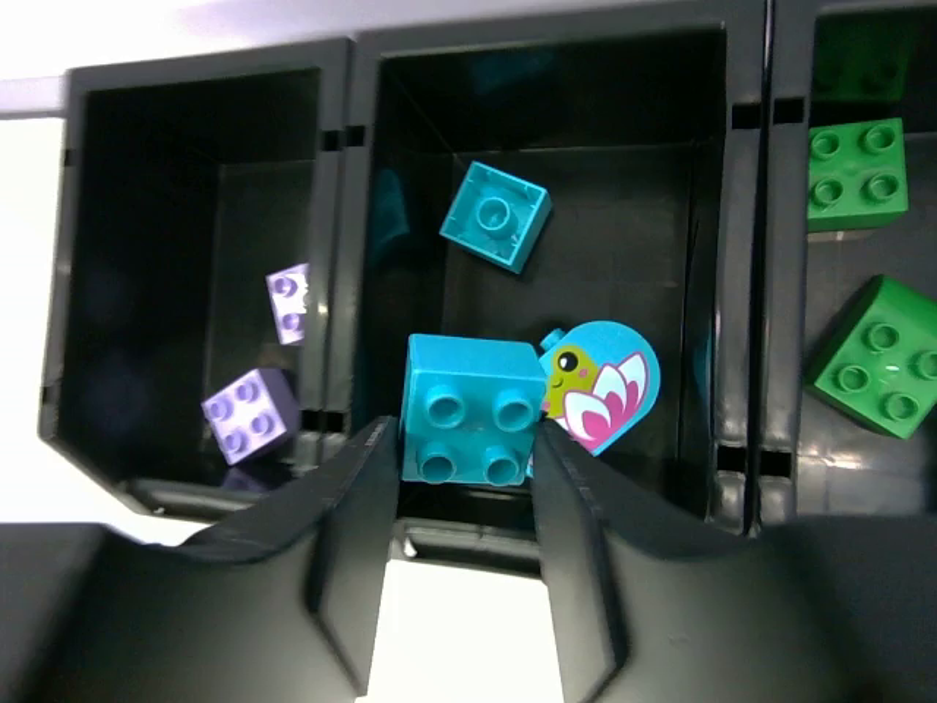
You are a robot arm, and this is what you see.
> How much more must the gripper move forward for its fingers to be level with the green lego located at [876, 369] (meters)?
0.04 m
